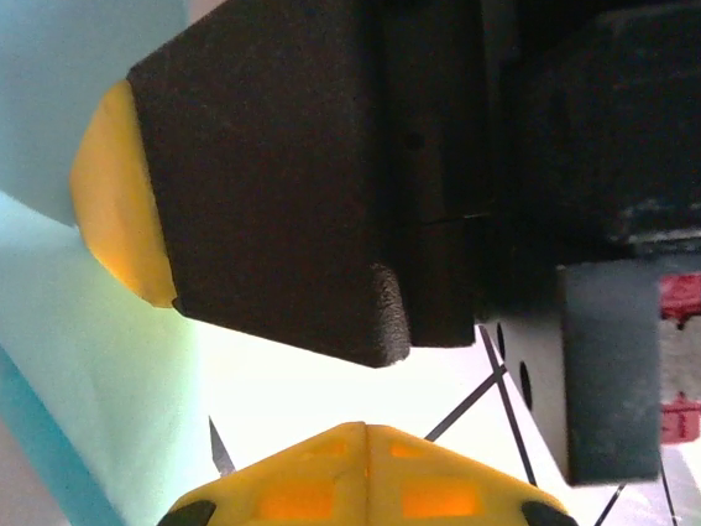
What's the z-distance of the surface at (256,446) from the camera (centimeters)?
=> That's 12.2cm.
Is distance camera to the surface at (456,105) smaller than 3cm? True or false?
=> false
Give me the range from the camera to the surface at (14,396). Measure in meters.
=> I'd estimate 0.093m.
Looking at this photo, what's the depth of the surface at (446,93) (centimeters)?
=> It's 6.1cm away.
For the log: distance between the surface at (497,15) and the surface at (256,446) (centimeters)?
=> Approximately 10.7cm.
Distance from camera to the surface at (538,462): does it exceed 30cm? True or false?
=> false
